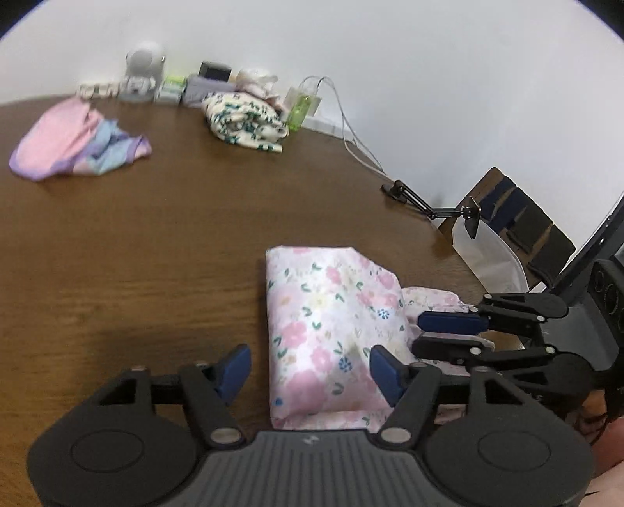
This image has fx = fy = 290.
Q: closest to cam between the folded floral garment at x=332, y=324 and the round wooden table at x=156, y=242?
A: the folded floral garment
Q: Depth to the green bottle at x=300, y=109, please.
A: approx. 0.570 m
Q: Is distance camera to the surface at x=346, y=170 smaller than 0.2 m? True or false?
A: false
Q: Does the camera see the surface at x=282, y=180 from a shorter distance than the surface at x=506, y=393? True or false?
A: false
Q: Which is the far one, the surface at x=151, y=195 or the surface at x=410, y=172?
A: the surface at x=410, y=172
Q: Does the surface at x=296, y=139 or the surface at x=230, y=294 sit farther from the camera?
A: the surface at x=296, y=139
